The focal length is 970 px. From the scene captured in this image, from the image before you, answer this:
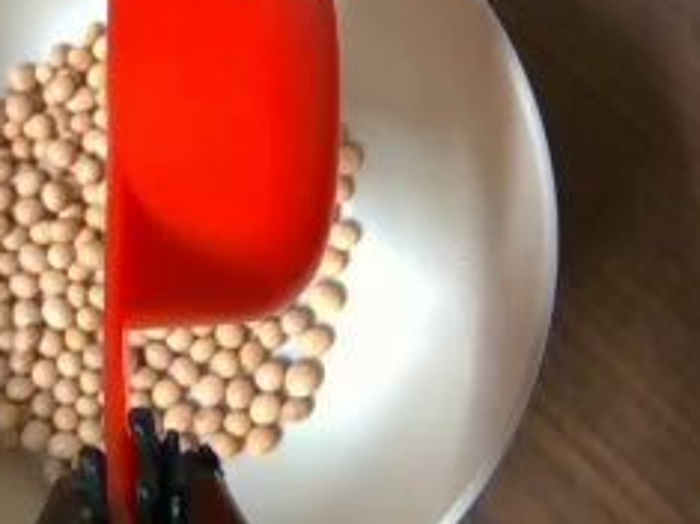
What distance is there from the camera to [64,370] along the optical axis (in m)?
0.223

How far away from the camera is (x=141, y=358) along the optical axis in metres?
0.230

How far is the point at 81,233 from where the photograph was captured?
0.746ft

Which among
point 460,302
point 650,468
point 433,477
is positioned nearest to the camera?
point 433,477

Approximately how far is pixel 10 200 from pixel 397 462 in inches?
4.28

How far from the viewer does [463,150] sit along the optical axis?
199 millimetres

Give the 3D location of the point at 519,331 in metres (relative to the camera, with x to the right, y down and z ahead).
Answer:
(0.028, 0.012, 0.180)

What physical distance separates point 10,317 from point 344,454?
84mm

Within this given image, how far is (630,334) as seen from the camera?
28.4 centimetres

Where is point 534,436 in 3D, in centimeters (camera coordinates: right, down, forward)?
(4.6, 4.6, 27.8)

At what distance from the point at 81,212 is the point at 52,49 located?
0.142 ft

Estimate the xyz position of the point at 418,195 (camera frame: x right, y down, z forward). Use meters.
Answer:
(0.014, -0.015, 0.221)

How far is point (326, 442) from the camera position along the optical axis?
0.223 meters

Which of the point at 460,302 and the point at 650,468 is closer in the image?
the point at 460,302

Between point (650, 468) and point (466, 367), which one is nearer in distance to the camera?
point (466, 367)

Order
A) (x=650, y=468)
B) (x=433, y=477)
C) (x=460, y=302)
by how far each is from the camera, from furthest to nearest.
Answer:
(x=650, y=468), (x=460, y=302), (x=433, y=477)

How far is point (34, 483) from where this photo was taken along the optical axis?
8.62 inches

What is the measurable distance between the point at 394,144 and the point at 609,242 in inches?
3.47

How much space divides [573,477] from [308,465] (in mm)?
87

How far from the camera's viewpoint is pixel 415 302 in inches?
8.68

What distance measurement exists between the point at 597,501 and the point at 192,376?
0.115 metres

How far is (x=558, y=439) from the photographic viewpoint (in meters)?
0.279
